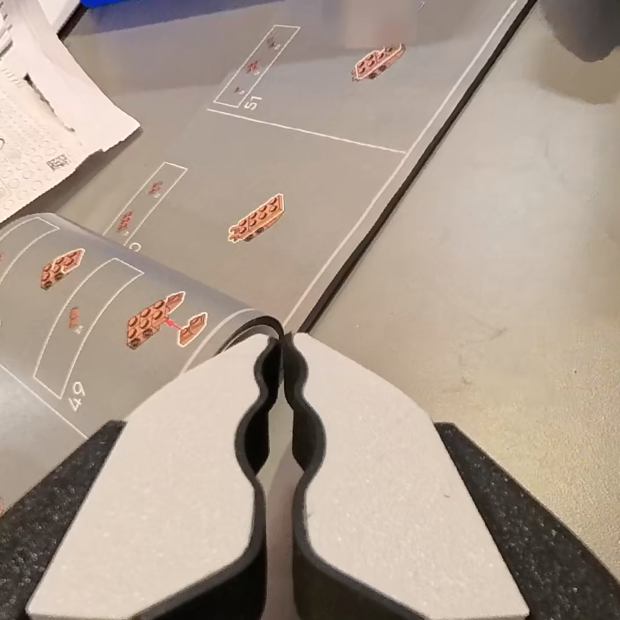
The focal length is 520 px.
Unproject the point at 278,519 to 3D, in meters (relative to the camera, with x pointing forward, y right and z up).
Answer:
(0.153, -0.010, -0.066)

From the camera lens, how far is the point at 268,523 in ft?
0.502

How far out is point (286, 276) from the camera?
0.198m

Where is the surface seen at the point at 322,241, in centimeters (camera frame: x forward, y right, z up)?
(20.2, 0.4, 2.4)

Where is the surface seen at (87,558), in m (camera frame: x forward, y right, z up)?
(0.064, -0.030, -0.034)

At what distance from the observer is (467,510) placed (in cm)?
7.5

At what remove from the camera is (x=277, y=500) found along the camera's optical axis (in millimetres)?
156

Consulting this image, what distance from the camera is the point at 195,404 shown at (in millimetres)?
97

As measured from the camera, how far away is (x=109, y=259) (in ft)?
0.622

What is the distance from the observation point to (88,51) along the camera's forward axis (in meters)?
0.359

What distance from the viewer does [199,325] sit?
0.521 ft

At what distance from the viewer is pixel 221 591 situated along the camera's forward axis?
63mm
